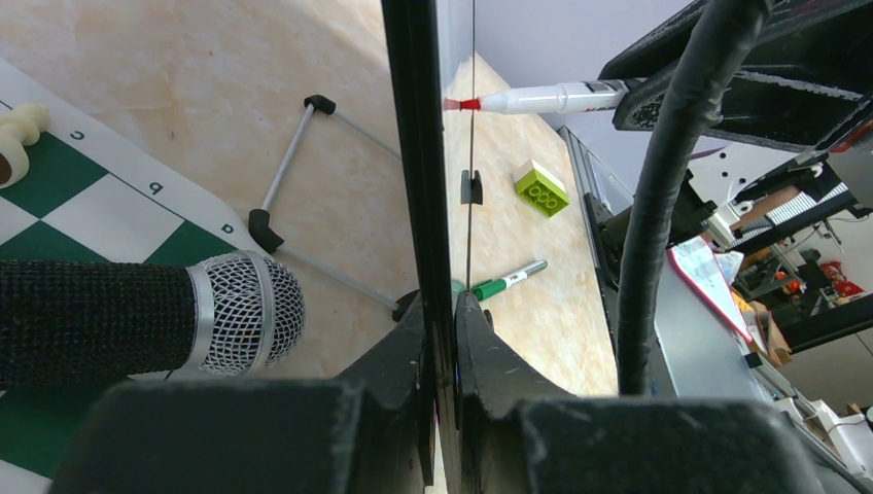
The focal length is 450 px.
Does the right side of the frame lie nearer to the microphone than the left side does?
No

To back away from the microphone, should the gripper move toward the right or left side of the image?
Right

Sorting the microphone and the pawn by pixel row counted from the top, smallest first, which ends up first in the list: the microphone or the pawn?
The pawn

